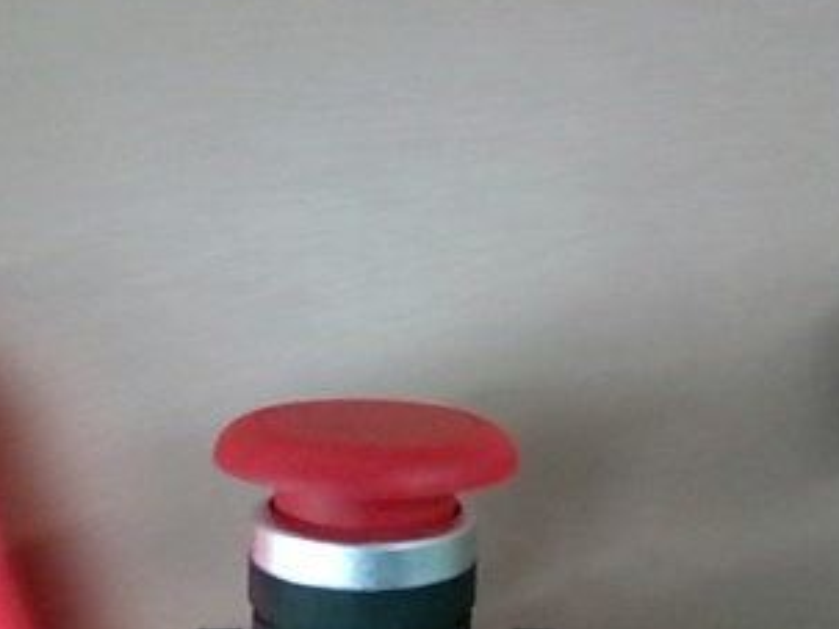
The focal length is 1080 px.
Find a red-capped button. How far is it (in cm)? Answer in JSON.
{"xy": [361, 469], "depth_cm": 13.3}
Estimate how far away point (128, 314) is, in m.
0.222
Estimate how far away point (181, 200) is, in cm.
22.3
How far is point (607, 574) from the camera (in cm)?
21.8
